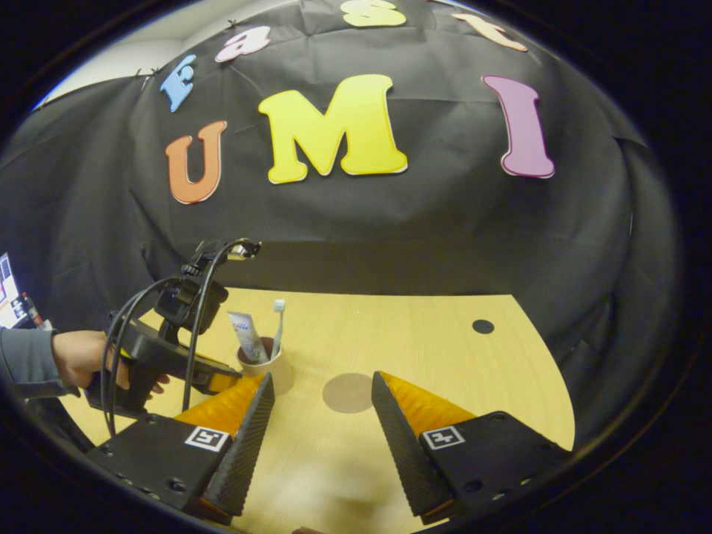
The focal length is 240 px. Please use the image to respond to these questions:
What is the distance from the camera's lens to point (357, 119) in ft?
1.49

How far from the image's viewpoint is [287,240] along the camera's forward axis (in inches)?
24.80

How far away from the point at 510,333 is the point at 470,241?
267 millimetres

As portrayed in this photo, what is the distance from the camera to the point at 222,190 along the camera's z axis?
0.62 m

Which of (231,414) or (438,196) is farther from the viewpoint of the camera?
(438,196)

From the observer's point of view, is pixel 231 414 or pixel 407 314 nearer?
pixel 231 414

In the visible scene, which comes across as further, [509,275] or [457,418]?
[509,275]

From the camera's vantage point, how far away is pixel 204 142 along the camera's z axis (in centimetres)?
56.3

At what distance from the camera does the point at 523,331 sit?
44.2 centimetres

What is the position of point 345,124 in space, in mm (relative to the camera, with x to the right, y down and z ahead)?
(-13, -382, 466)

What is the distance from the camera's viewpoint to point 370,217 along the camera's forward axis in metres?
0.55

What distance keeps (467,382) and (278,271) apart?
23.89 inches

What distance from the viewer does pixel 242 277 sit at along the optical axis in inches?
29.05

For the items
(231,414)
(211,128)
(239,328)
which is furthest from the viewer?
(211,128)

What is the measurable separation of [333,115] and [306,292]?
579 millimetres

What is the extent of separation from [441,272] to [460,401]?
0.37 metres

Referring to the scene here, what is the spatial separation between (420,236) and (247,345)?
452 mm

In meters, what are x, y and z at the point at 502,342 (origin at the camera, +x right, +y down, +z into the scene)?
(0.333, 0.183, 0.429)

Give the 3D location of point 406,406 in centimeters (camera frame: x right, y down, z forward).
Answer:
(2.8, 7.9, 9.7)

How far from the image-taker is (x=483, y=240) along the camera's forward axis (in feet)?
1.69

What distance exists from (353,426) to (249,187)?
69.8 centimetres

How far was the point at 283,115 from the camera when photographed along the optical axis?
0.49 m

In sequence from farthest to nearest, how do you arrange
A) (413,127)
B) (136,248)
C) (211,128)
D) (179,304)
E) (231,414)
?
(136,248) > (211,128) > (413,127) > (179,304) > (231,414)
